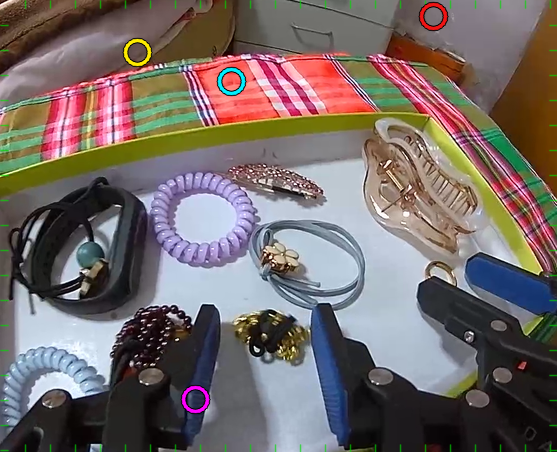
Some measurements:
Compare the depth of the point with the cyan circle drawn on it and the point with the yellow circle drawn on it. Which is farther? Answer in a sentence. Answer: The point with the yellow circle drawn on it, by depth.
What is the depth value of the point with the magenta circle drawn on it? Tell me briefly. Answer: Looks like 3.0 inches.
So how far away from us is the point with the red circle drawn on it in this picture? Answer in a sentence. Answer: It's roughly 32.7 inches from the lens.
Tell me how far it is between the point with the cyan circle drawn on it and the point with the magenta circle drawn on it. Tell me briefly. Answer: Around 8.6 inches.
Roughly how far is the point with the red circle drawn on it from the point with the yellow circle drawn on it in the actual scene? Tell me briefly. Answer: Just about 36.3 inches.
